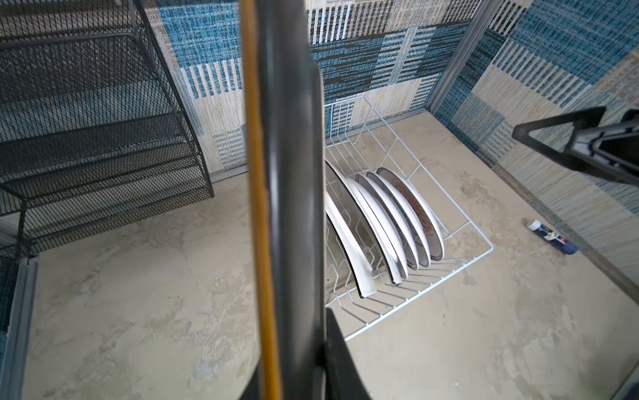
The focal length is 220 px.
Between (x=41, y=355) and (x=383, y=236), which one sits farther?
(x=41, y=355)

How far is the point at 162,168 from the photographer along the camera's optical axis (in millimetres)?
489

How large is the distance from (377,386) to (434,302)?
7.48 inches

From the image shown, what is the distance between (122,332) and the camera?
39.0 centimetres

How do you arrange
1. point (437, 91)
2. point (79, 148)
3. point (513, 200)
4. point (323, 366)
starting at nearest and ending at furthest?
point (323, 366)
point (79, 148)
point (513, 200)
point (437, 91)

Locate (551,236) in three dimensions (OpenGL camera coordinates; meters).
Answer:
(0.591, -0.098, -0.538)

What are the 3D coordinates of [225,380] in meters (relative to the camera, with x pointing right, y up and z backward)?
(-0.132, -0.286, -0.365)

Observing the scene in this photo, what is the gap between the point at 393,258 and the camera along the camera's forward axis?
0.308 m

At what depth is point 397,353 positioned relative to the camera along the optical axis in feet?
1.329

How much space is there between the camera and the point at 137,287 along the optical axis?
42.9cm

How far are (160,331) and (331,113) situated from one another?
0.606 meters

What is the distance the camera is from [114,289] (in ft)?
1.394

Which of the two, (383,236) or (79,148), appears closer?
(383,236)

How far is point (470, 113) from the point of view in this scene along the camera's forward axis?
2.391 feet

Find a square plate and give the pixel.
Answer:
[294, 173]

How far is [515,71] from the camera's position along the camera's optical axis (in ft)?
1.956

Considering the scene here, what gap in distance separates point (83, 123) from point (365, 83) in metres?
0.628

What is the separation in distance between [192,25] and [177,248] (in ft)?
1.279
